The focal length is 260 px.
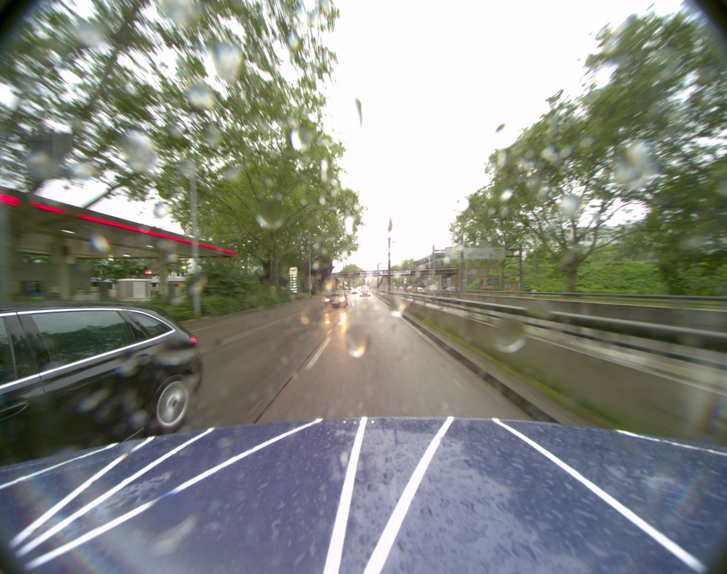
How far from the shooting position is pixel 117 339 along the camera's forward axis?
2468mm

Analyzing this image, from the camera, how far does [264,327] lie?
423 inches

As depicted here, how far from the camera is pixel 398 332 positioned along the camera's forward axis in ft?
30.1

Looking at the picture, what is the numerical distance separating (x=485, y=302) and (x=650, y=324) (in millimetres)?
12741

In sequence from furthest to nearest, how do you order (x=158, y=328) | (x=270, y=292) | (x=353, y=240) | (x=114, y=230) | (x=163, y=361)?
(x=353, y=240) > (x=270, y=292) > (x=114, y=230) > (x=158, y=328) > (x=163, y=361)

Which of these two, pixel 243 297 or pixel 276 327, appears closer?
pixel 276 327

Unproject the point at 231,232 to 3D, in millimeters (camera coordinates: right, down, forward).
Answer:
(-18821, -8079, 35912)

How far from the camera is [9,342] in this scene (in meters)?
1.76

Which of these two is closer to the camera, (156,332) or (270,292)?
(156,332)

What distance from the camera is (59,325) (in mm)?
2109

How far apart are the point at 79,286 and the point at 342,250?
116ft

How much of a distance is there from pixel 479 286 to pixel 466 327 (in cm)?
5472

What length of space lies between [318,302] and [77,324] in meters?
24.5

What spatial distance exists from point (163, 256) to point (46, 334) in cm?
2793

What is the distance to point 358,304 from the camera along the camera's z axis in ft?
78.9

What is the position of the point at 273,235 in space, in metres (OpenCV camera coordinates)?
(-8.63, -5.10, 24.09)

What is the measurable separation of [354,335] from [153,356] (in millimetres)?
6603

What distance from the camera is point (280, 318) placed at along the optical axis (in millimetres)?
13985

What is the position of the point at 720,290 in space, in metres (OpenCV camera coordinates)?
(43.11, 0.13, 30.95)

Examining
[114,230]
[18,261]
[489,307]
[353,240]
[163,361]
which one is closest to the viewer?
[163,361]

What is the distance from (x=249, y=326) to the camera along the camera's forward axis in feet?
36.0

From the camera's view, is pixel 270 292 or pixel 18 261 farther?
pixel 270 292

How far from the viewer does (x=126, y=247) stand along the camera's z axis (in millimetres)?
20275
